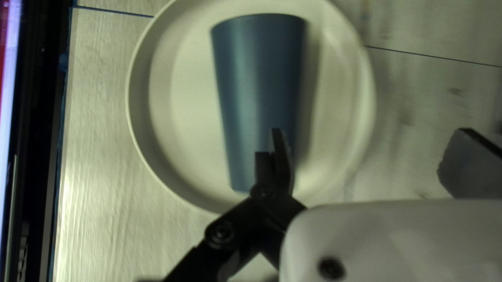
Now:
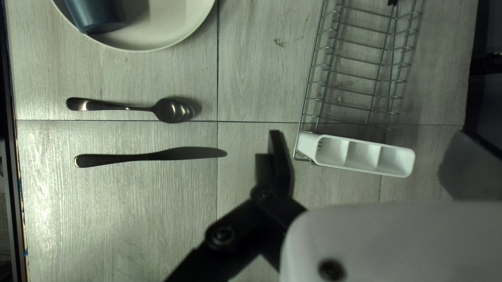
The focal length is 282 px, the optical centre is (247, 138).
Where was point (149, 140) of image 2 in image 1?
out of view
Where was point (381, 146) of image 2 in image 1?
out of view
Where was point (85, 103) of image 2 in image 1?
out of view
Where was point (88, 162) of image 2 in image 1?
out of view
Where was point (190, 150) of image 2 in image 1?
out of view
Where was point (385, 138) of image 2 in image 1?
out of view
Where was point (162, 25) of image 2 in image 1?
hidden
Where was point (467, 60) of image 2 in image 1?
out of view
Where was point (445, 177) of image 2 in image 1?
on the gripper
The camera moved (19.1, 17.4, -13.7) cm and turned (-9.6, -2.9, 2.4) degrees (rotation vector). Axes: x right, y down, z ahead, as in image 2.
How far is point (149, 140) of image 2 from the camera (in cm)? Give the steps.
In image 1: out of view, so can't triangulate
Depth by eye ≈ 45.9 cm
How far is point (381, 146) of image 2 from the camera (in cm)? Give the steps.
In image 1: out of view, so can't triangulate
Depth by eye ≈ 41.4 cm
